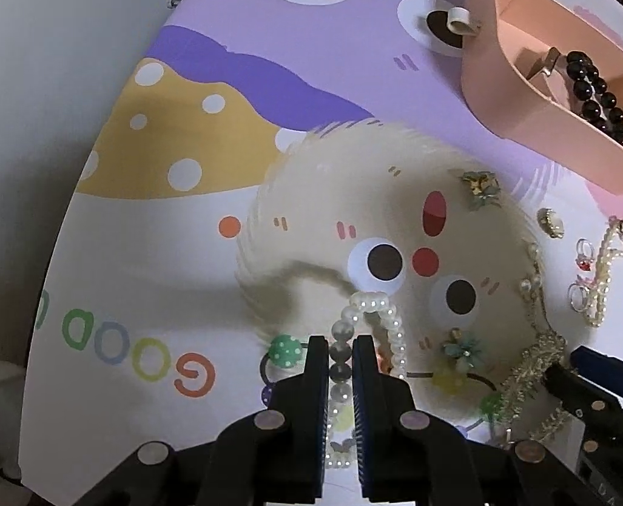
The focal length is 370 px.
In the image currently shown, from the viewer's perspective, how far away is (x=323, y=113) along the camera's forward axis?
0.195 meters

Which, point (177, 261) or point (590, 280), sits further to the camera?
point (590, 280)

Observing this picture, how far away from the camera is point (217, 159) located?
7.19 inches

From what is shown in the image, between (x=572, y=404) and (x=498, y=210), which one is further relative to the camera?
(x=498, y=210)

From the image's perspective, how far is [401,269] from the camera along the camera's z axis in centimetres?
18.2

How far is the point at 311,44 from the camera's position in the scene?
0.674ft

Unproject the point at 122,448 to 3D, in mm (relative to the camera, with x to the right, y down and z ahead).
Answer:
(-94, 95, 148)

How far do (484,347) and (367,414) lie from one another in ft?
0.406

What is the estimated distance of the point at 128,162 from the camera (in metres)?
0.176

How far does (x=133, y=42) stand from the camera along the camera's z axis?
754mm

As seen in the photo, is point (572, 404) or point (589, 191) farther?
point (589, 191)

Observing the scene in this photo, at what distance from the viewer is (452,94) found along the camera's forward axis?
21.1 cm

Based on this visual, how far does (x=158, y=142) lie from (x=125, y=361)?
112mm

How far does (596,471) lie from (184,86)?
0.904 ft

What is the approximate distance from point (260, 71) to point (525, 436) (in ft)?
0.852

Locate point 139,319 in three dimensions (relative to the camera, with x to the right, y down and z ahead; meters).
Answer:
(-0.082, 0.031, 0.162)

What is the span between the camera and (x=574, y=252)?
199 millimetres

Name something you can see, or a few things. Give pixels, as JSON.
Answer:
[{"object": "white pearl bracelet", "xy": [396, 327]}]
